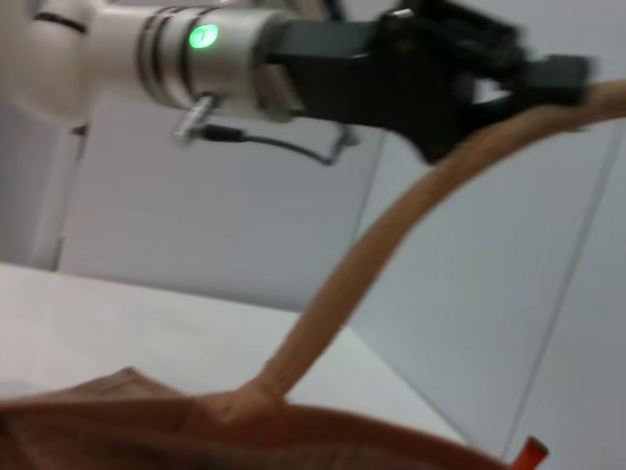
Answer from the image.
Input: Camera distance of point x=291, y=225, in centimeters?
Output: It's roughly 84.9 centimeters from the lens.
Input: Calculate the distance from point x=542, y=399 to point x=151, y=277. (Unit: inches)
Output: About 20.1 inches.
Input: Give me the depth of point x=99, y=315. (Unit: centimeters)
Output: Depth: 66.2 centimeters.
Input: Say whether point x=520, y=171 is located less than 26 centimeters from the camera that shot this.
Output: No.
